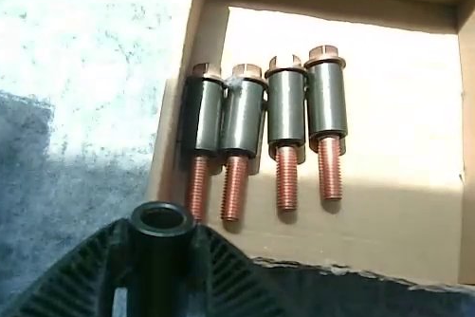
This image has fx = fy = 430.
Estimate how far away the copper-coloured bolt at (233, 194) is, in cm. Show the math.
Actual size: about 3.1 cm
Edges: (230, 222), (238, 156)
Size in the image = sqrt((238 - 230)^2 + (222 - 156)^2) = 66 px
Depth = focal length * actual size / size in the image = 430 * 3.1 / 66 = 20.2 cm
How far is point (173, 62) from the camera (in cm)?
16.7
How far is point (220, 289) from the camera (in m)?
0.095
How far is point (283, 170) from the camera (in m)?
0.199
